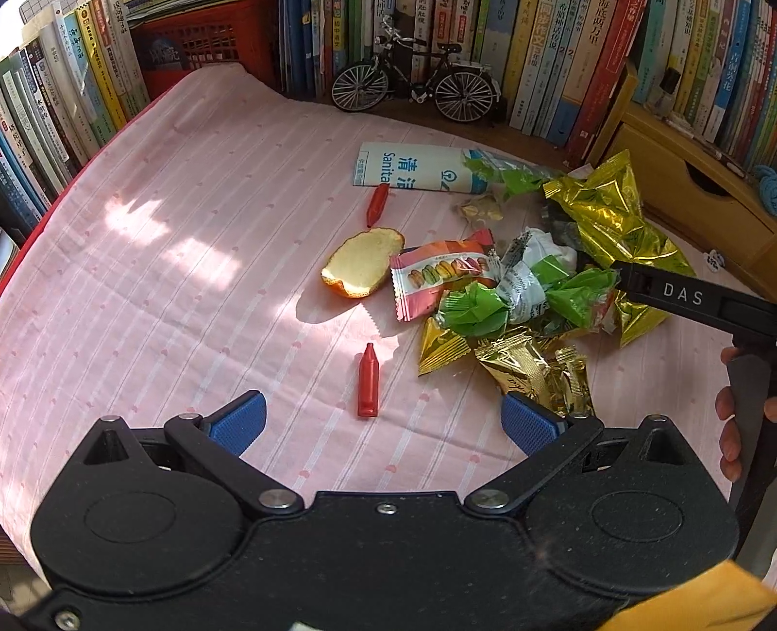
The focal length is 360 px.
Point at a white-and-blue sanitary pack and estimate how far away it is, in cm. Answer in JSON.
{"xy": [413, 170], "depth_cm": 30.0}
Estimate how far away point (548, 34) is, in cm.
24.9
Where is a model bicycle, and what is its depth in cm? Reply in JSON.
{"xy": [413, 88], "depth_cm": 33.5}
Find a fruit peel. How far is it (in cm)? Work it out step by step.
Position in the image: (362, 262)
Edges: (342, 244), (386, 274)
Apparent span = sqrt((386 - 342)**2 + (274 - 244)**2) = 53 px
True span ~ 3.9 cm
Depth = focal length * true span / apparent span = 360 * 3.9 / 53 = 26.5 cm
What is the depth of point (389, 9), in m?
0.277
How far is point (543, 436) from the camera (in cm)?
9.8
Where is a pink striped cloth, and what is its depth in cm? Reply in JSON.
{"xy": [194, 253], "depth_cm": 26.8}
